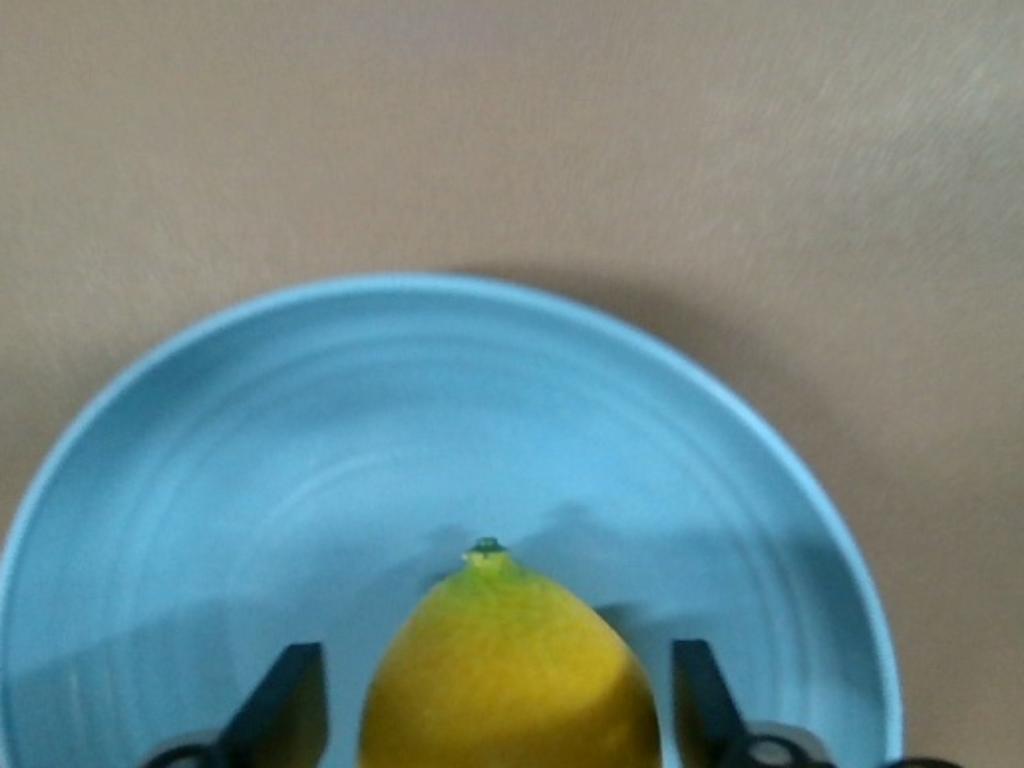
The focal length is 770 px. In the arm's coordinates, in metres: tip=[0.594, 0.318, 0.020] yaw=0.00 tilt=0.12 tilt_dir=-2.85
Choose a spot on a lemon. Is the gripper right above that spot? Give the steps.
Lemon: pixel (506, 713)
Where the gripper would land: (498, 665)
Error right in the image ≈ 0.007 m
Error up in the image ≈ 0.008 m, ignoring height (the point only appears below the landing spot because of the viewpoint)
Image right, in the arm's axes = (cos(yaw), sin(yaw)) = (cos(0.00), sin(0.00)) = (1.000, 0.000)
Image up, in the arm's axes = (-sin(yaw), cos(yaw)) = (0.000, 1.000)
Move = error right × image right + error up × image up = 0.007 × (1.000, 0.000) + 0.008 × (0.000, 1.000) = (0.007, 0.008) m
New position = tip + move = (0.594, 0.318) + (0.007, 0.008) = (0.601, 0.326) m
Distance to move = √(0.007² + 0.008²) = 0.011 m
Lined up (within 0.02 m)? 0.011 < 0.02, so yes
